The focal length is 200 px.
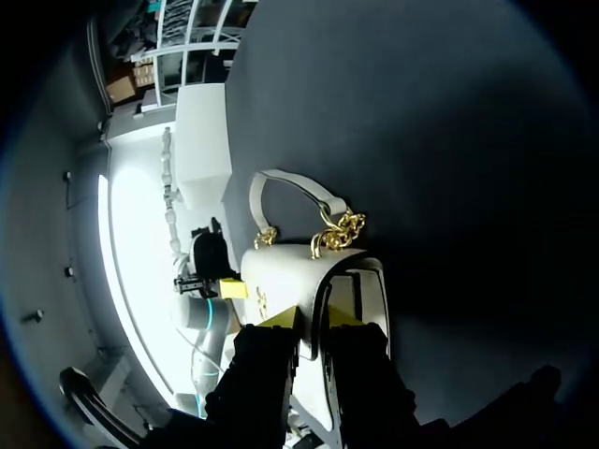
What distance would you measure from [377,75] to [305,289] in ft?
0.439

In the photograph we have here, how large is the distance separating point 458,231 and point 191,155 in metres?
0.515

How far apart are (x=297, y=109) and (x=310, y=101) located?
0.023 metres

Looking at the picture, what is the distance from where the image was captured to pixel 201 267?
30.7 centimetres

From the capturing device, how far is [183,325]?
405mm

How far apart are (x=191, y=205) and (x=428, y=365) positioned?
75.2cm

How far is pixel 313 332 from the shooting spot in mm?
100

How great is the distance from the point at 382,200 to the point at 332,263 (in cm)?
4.6

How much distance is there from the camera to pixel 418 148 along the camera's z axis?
81 millimetres

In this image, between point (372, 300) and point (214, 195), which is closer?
point (372, 300)

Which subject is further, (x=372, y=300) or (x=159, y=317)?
(x=159, y=317)

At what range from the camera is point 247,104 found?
0.926 ft

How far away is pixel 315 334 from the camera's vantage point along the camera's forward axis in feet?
0.328

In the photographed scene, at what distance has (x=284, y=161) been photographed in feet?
0.670

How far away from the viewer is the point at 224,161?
437 millimetres

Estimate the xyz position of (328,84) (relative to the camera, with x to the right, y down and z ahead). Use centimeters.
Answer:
(1.4, -11.2, 11.9)

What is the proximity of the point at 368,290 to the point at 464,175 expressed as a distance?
0.283ft

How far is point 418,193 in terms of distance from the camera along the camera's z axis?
0.088 metres

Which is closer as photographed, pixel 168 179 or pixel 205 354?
pixel 205 354

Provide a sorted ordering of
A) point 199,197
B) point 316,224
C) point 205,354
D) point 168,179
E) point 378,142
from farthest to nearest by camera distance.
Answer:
point 168,179 > point 199,197 > point 205,354 > point 316,224 > point 378,142

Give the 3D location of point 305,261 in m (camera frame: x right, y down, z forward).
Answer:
(-0.003, 0.018, 0.122)

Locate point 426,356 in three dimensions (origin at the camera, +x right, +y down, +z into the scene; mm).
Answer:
(75, 80, 93)

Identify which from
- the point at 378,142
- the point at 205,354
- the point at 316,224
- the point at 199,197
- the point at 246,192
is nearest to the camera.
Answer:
the point at 378,142
